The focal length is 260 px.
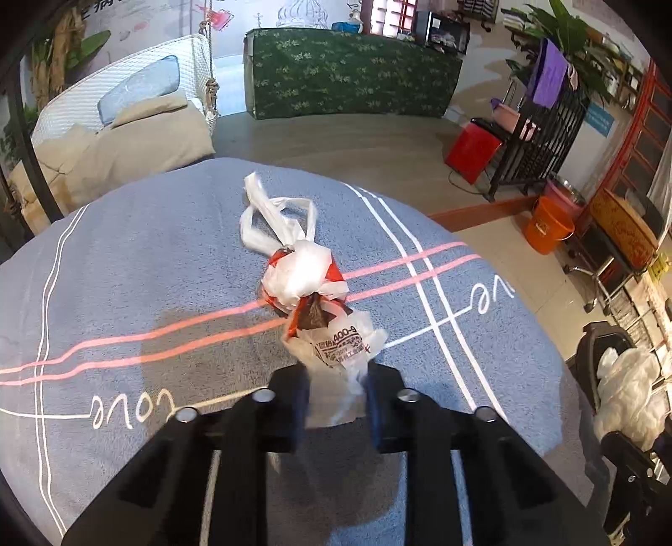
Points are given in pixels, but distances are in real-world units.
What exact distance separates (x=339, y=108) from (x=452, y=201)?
1194 millimetres

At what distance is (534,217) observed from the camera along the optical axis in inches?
44.77

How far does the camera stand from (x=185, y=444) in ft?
0.166

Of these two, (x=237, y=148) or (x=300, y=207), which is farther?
(x=237, y=148)

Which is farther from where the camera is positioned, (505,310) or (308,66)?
(308,66)

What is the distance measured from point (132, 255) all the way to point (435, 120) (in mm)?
2542

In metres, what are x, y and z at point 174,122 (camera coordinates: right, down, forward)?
(-0.631, -0.620, 0.702)

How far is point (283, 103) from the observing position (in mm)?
1456

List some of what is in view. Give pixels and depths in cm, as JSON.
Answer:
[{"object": "blanket", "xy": [125, 273], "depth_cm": 14.0}]

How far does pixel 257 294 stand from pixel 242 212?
75 millimetres

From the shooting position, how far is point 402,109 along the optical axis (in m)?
1.806

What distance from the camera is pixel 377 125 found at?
5.178 ft

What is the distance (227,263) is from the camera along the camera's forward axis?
0.503 feet

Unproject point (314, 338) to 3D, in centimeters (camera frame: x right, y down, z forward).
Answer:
(-1.0, 2.2, 10.3)

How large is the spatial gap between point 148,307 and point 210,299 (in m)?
0.045

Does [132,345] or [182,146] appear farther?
[182,146]

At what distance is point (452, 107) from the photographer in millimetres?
1920

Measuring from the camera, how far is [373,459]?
100 millimetres
